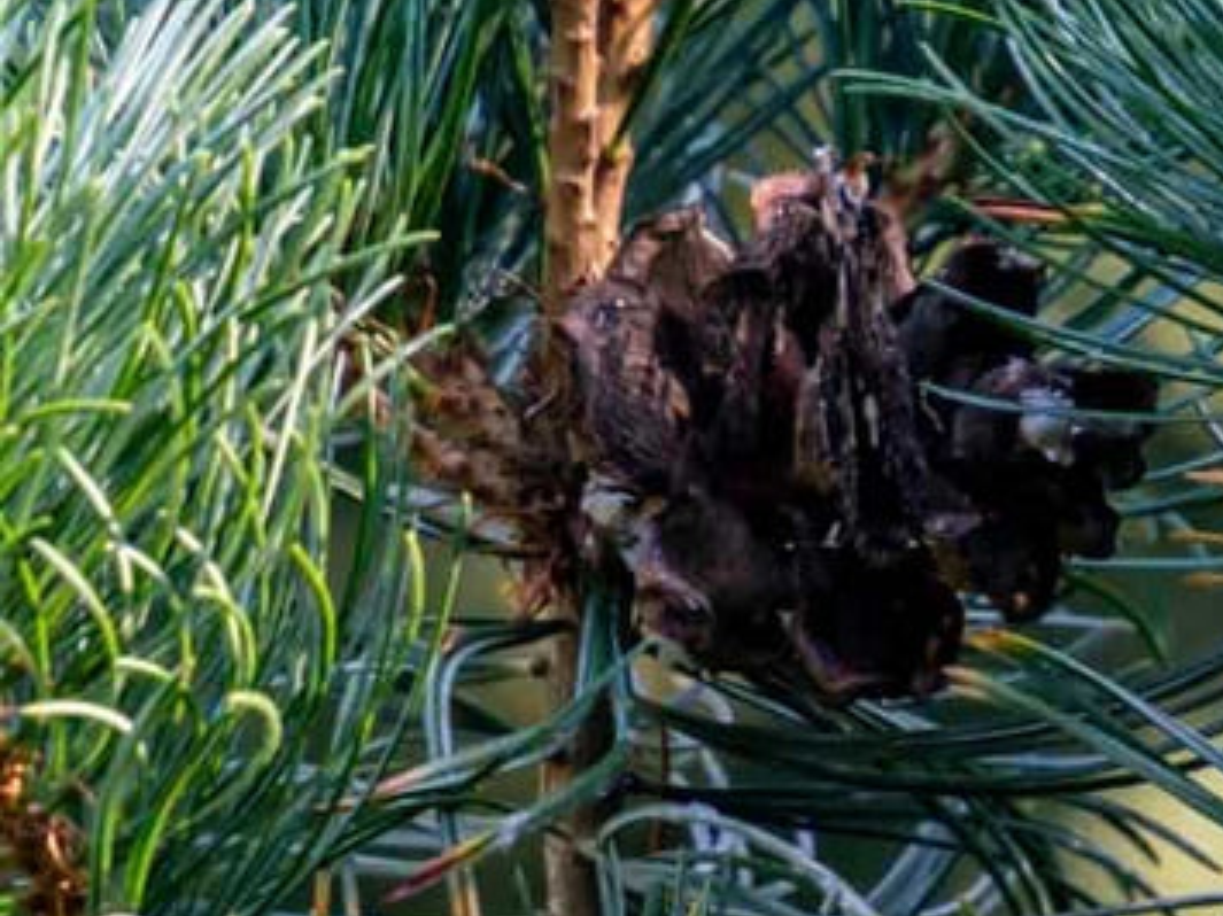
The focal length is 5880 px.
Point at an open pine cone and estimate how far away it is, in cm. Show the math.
Position in the image: (838, 439)
Opposite edges: (570, 363), (1114, 521)
Span in pixels = sqrt((1114 - 570)^2 + (521 - 363)^2) = 566 px
Physical span ≈ 6.2 cm
Depth = focal length * physical span / span in pixels = 5880 * 6.2 / 566 = 64.4 cm
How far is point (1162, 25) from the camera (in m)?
0.627
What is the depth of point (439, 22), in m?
0.662
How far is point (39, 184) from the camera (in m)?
0.541
